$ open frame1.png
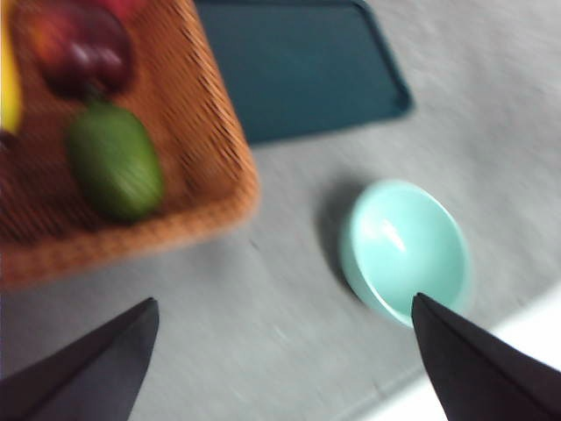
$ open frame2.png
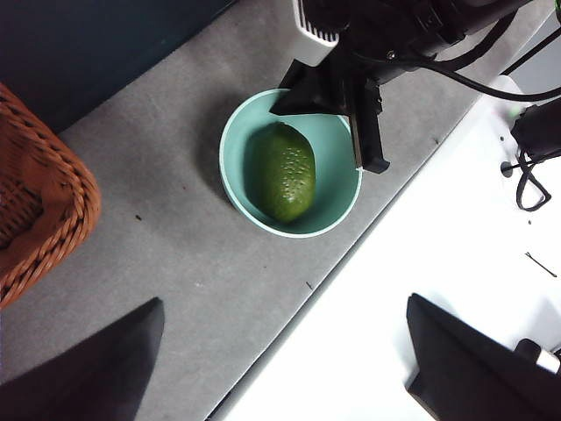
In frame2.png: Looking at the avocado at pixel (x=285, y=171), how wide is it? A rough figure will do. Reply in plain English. For the avocado at pixel (x=285, y=171), the width is 0.05 m.
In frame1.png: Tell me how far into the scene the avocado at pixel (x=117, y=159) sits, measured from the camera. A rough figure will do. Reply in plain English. The scene depth at the avocado at pixel (x=117, y=159) is 0.25 m.
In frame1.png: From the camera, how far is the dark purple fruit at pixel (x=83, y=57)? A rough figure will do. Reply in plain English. The scene depth at the dark purple fruit at pixel (x=83, y=57) is 0.26 m.
